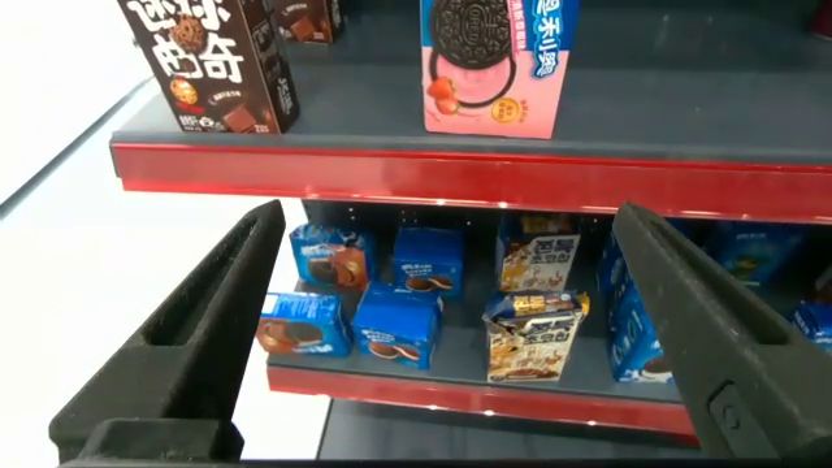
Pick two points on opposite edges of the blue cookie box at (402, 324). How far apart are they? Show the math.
Real size ≈ 11.4 cm
Edge pixels: (356, 313), (437, 333)
Size in the image = √((437 - 356)² + (333 - 313)²) = 83 px
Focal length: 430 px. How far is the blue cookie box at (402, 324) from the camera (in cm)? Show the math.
Depth = focal length · real size / size in the image = 430 · 11.4 / 83 = 59.1 cm
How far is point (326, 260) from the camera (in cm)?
68.0
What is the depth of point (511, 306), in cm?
50.6
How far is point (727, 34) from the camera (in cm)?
41.8
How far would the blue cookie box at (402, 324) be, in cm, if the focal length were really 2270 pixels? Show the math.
Depth = focal length · real size / size in the image = 2270 · 11.4 / 83 = 311.8 cm
